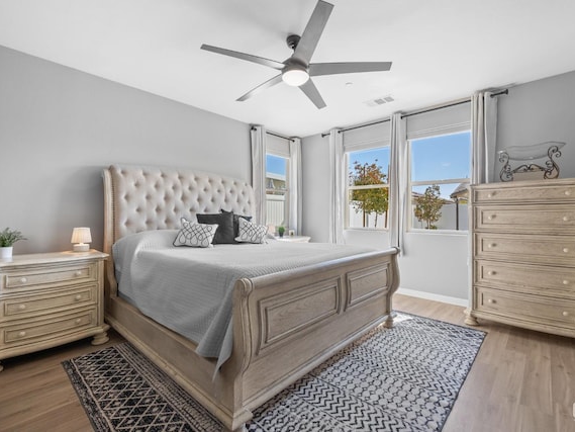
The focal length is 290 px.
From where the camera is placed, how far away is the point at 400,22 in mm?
2295

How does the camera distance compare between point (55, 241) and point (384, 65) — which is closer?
point (384, 65)

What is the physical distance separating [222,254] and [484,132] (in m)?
3.47

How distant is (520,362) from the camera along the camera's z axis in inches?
92.1

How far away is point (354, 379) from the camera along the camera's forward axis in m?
2.11

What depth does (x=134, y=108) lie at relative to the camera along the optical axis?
348 centimetres

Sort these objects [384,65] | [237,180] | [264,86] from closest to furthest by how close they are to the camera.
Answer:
[384,65], [264,86], [237,180]

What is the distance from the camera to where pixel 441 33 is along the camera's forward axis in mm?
2437

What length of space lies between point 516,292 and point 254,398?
280 cm

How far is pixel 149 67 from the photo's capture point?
3.00 meters

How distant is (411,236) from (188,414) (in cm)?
371

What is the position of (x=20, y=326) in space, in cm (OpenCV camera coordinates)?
(-211, 87, 229)

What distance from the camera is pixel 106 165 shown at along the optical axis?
10.7 feet

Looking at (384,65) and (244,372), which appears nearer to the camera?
(244,372)

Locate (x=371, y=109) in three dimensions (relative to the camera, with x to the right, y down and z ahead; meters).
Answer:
(1.24, -1.57, 4.25)

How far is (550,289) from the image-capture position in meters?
2.70

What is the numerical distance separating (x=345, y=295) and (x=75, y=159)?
3.06m

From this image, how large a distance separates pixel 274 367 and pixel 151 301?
1135 millimetres

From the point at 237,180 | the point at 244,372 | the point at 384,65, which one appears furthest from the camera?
the point at 237,180

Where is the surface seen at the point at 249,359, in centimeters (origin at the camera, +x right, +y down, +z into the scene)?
(-20, 75, 150)

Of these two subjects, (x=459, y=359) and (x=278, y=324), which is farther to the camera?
(x=459, y=359)

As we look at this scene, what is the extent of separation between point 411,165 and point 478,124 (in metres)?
1.05

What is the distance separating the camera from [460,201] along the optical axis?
13.2ft
